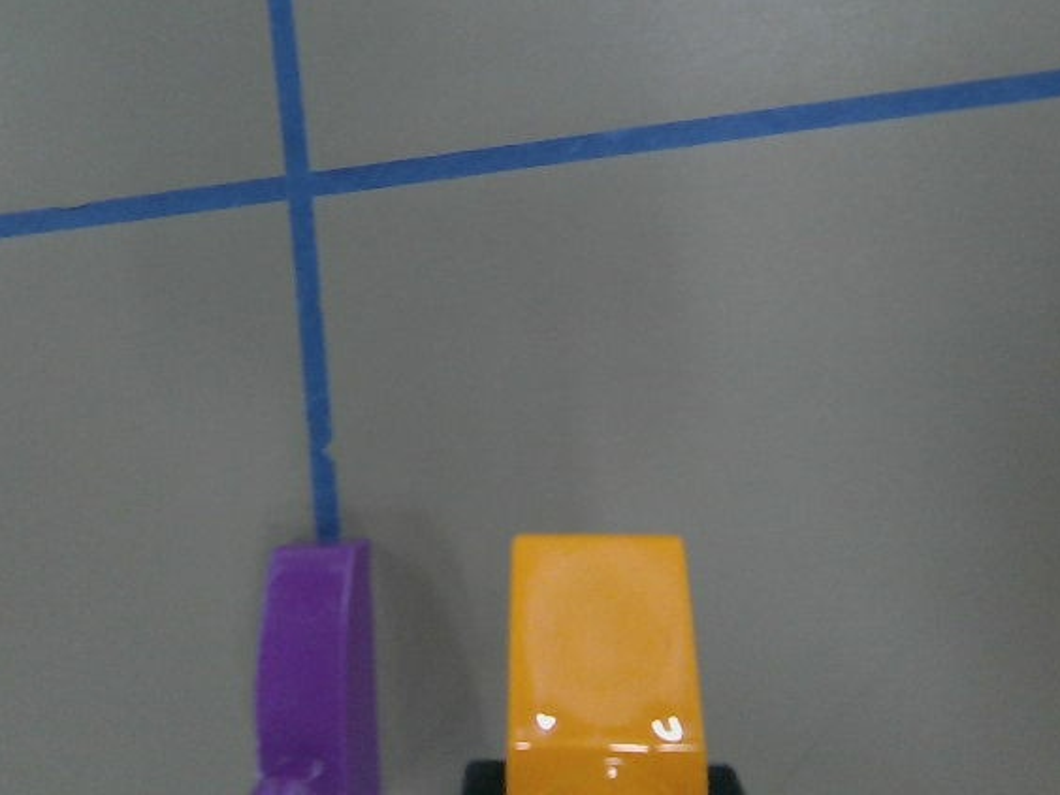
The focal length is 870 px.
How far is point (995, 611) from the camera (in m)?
0.301
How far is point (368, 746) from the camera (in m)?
0.307
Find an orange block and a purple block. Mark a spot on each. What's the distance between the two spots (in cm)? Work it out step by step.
Orange block: at (605, 664), depth ≈ 14.7 cm
Purple block: at (315, 686), depth ≈ 28.9 cm
Gap in the image plane ≈ 10.4 cm
Depth gap = 28.9 − 14.7 = 14.2 cm
Straight-line distance = √(gap in the image plane² + depth gap²) = √(10.4² + 14.2²) = 17.6 cm
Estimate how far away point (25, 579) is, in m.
0.342
